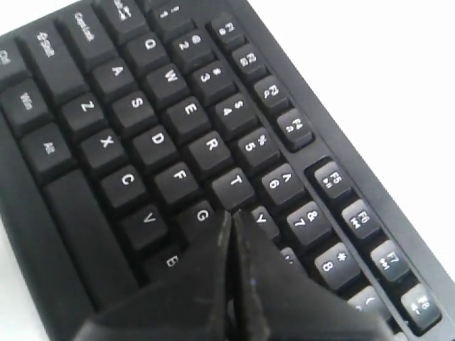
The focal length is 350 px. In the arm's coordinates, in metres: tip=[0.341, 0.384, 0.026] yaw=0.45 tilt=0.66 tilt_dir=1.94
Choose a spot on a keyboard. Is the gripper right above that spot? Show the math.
Keyboard: pixel (125, 145)
Spot straight below the gripper: (226, 256)
Gap right in the picture ≈ -0.044 m
Gap up in the picture ≈ 0.045 m
Picture right, in the arm's axes = (cos(yaw), sin(yaw)) = (cos(0.45), sin(0.45)) = (0.900, 0.435)
Picture up, in the arm's axes = (-sin(yaw), cos(yaw)) = (-0.435, 0.900)
Move = gap right × picture right + gap up × picture up = -0.044 × (0.900, 0.435) + 0.045 × (-0.435, 0.900) = (-0.059, 0.021) m
Goal = tip + move = (0.341, 0.384) + (-0.059, 0.021) = (0.282, 0.405) m
Length of the move = √((-0.059)² + 0.021²) = 0.063 m
Lined up (within 0.02 m)? 0.063 ≥ 0.02, so no
